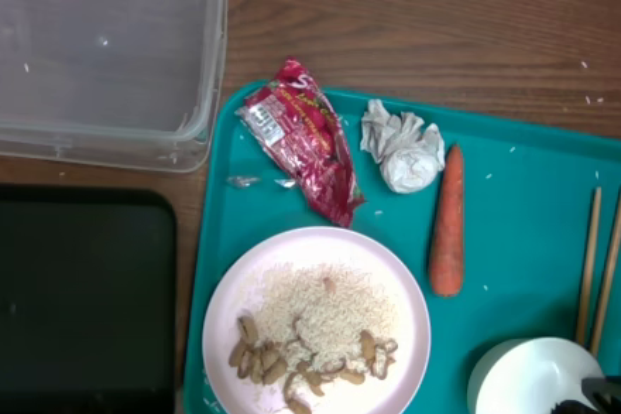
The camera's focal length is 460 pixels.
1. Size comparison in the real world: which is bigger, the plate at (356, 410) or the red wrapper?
plate
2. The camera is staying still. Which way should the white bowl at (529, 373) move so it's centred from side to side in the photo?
left
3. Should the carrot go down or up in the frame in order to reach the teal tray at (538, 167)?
up
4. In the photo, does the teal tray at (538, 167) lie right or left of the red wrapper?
right
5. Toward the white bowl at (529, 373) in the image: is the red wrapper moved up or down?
down
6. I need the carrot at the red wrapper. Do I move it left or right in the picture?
left
